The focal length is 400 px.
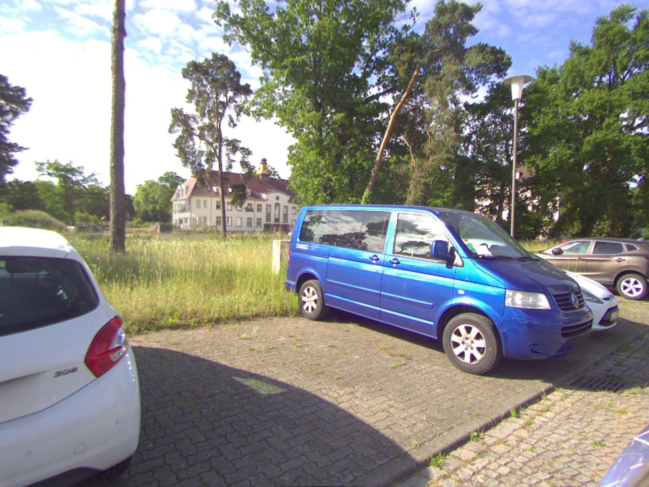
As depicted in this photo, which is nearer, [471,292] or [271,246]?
[471,292]

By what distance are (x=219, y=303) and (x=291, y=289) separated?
1.26 m

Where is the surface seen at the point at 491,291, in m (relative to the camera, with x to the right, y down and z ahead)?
(1.86, 0.52, 4.48)

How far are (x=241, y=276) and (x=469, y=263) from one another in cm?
517

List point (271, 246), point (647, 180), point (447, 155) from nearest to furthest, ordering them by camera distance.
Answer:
1. point (271, 246)
2. point (447, 155)
3. point (647, 180)

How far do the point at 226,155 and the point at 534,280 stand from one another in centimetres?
4851

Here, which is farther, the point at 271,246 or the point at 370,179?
the point at 370,179

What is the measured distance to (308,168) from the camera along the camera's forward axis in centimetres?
4151

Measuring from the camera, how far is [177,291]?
7.19 meters

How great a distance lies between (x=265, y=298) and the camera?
7545mm

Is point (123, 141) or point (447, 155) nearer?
point (123, 141)

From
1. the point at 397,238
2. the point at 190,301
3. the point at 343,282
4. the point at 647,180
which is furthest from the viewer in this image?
the point at 647,180

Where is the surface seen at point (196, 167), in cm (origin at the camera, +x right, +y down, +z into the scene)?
(-1540, -875, 4838)

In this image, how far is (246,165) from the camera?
1937 inches

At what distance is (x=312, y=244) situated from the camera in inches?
273

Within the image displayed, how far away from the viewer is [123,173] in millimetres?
13908

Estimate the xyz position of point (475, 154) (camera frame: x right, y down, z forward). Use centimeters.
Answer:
(1601, -905, 4272)

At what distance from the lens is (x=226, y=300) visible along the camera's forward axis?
7117mm

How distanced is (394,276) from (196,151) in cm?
4647

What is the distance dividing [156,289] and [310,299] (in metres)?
2.57

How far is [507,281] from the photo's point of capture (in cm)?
441

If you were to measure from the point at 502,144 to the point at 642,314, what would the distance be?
3922 cm

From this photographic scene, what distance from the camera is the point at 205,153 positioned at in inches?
1894
